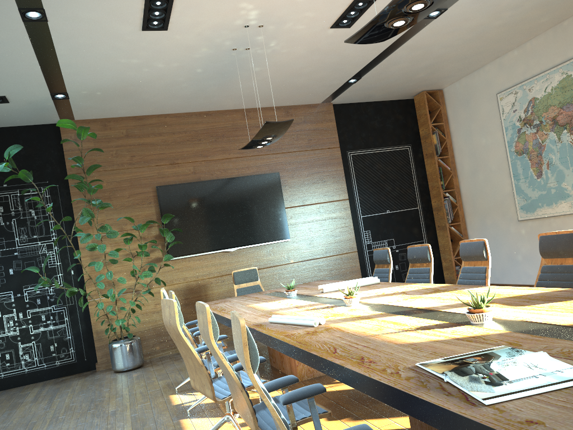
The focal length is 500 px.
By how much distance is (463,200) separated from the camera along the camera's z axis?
9070mm

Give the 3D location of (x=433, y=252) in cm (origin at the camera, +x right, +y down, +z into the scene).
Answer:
(278, 28, 937)

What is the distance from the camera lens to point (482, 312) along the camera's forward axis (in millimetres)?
2566

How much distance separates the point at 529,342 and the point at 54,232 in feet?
22.5

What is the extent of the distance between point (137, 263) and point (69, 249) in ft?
3.27

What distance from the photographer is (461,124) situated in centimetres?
882

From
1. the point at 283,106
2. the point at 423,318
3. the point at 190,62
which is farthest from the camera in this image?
the point at 283,106

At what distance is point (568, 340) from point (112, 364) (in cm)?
616

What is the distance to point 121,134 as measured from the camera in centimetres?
759

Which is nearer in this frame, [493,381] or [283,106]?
[493,381]

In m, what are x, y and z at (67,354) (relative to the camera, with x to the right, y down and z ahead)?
(-3.19, 1.70, 7.24)

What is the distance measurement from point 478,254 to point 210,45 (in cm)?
365

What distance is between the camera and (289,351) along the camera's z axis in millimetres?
2883

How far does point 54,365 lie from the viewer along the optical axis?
23.5ft

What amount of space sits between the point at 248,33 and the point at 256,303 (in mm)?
2944

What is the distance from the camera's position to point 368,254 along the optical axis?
8.93m

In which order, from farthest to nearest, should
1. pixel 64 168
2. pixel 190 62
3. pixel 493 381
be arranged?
1. pixel 64 168
2. pixel 190 62
3. pixel 493 381

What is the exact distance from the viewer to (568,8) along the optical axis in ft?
20.5

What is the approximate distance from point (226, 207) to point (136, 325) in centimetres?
227

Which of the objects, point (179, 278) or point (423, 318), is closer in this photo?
point (423, 318)

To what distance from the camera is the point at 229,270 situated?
7.99m

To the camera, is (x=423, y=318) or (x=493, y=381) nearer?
(x=493, y=381)

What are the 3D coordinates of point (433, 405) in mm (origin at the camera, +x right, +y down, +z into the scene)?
(462, 525, 1552)
